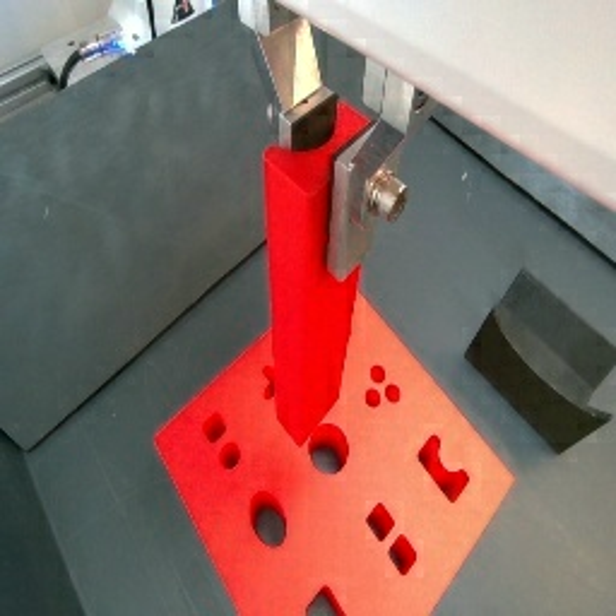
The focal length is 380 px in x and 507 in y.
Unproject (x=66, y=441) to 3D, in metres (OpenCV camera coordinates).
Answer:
(-0.240, 0.100, 0.381)

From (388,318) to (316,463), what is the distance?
160mm

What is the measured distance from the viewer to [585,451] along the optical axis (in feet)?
1.265

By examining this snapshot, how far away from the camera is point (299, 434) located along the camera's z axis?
22.9 centimetres

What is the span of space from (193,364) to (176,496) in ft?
0.350

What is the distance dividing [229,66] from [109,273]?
0.727ft

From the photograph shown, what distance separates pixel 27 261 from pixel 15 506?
20.0 cm

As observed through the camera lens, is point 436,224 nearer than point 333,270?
No

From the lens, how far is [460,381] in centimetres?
41.6

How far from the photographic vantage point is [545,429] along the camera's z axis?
0.384m

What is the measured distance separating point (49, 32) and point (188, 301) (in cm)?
53.7

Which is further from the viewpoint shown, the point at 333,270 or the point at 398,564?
the point at 398,564

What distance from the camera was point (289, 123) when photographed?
119mm

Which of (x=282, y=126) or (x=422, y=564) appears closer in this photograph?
(x=282, y=126)

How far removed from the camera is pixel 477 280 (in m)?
0.474

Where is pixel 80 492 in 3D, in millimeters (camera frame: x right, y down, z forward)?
(-213, 132, 362)

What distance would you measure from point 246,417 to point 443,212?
0.350 meters

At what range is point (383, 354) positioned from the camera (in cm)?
37.3

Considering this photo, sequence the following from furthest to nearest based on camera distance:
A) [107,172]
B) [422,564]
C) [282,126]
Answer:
1. [107,172]
2. [422,564]
3. [282,126]

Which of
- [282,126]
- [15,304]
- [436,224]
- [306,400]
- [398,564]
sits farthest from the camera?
[436,224]

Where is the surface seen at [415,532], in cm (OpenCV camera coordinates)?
(9.3, 13.6, 30.6)

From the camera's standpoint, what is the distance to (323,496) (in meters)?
0.317

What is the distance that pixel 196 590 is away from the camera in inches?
12.97
